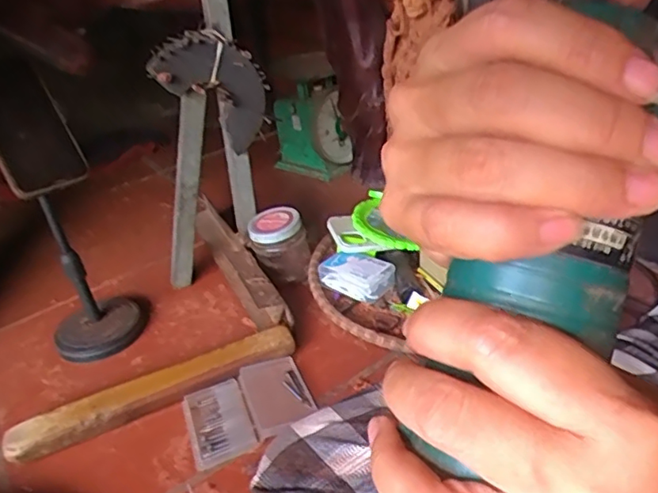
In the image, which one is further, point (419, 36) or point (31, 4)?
point (419, 36)

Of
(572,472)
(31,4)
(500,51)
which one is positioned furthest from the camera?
(31,4)

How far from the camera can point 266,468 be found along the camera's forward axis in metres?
0.413

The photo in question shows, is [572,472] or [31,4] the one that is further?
[31,4]

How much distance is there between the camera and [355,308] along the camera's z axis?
713 mm

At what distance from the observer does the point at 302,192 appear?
1020 mm

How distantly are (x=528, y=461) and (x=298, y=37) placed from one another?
1.113m

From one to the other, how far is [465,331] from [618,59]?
7.9 cm

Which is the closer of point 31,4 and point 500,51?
point 500,51

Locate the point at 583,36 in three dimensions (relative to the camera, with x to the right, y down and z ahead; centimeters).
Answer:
(6.5, -5.4, 14.8)

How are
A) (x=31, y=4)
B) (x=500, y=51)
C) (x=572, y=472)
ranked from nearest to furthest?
(x=572, y=472) → (x=500, y=51) → (x=31, y=4)

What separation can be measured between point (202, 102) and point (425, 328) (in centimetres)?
58.4

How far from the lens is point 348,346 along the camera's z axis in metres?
0.678

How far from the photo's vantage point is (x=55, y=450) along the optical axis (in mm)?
583

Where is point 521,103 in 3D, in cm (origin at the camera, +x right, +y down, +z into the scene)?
(5.0, -3.7, 15.0)

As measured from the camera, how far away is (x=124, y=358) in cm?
70.1

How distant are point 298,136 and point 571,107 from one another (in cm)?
94.4

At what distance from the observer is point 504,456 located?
142mm

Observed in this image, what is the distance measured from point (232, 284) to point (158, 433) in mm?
239

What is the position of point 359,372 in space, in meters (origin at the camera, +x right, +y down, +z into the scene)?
(0.034, 0.139, 0.640)

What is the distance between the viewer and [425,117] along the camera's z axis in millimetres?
183

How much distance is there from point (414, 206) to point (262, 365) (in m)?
0.503

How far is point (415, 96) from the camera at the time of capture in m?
0.186
